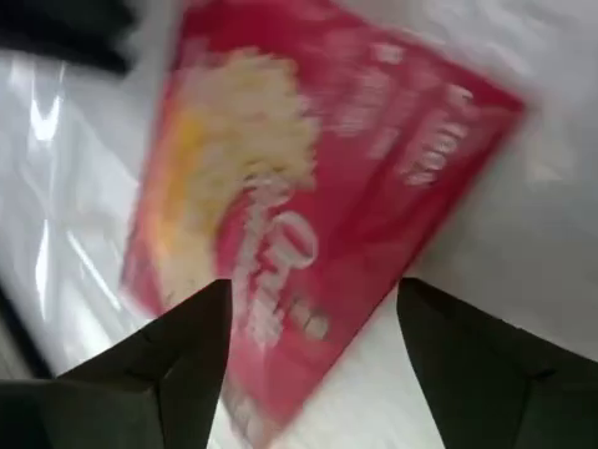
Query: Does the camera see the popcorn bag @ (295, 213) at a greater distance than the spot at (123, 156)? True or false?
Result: false
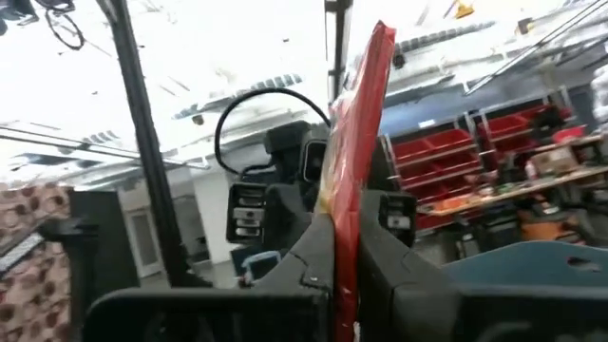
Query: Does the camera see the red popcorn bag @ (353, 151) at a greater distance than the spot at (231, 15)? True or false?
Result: false
